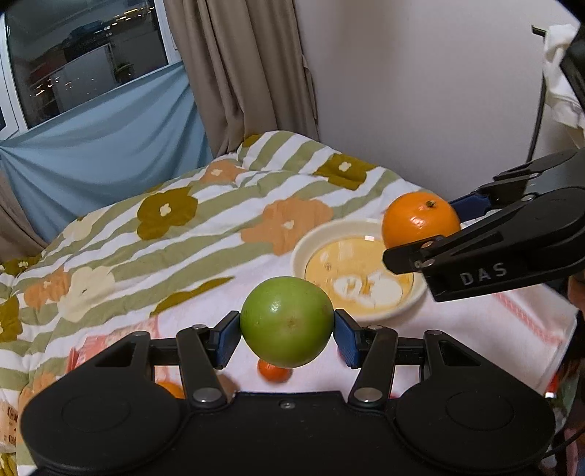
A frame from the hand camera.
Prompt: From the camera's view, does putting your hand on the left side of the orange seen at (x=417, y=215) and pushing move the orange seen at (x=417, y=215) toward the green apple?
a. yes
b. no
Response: b.

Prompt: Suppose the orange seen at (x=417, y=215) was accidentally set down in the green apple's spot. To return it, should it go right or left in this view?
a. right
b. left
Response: a.

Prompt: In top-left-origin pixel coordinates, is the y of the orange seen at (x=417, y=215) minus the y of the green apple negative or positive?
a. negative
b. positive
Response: a.

